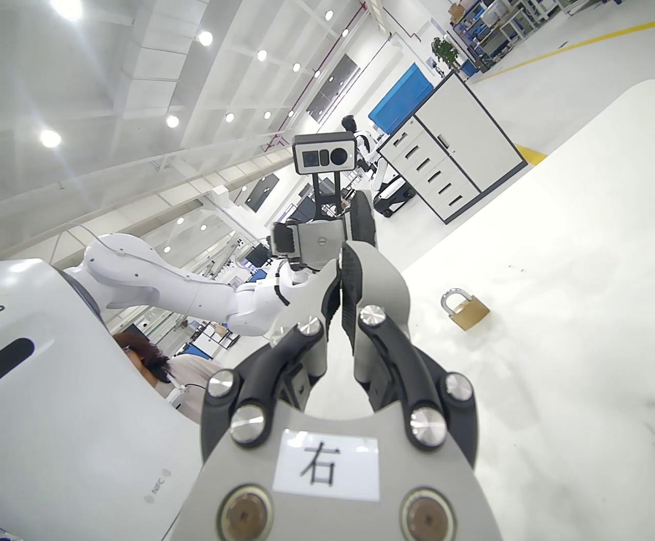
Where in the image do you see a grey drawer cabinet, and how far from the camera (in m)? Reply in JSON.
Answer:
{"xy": [450, 163], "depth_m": 1.806}

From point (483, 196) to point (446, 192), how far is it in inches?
11.28

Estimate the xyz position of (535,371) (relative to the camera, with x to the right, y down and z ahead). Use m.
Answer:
(0.201, 0.113, 0.226)

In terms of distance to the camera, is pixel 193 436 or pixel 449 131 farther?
pixel 449 131

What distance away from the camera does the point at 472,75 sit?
4.831 metres

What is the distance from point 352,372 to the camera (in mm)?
502

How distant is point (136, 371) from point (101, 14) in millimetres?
3545

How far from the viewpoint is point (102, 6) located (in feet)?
6.554

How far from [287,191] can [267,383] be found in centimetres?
576.6

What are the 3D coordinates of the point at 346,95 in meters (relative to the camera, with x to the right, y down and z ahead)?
(0.406, -3.632, 5.506)

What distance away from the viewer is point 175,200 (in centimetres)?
434.4

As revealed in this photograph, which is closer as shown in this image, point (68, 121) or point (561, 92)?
point (561, 92)

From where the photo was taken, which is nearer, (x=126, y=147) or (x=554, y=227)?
(x=554, y=227)

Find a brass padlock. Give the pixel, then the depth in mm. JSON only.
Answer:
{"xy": [464, 308], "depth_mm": 324}

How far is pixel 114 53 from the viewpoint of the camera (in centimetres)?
240.9

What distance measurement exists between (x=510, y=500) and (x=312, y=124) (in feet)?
21.864

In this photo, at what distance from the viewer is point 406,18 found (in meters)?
4.820

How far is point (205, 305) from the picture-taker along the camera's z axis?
19.75 inches

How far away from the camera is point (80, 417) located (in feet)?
0.881
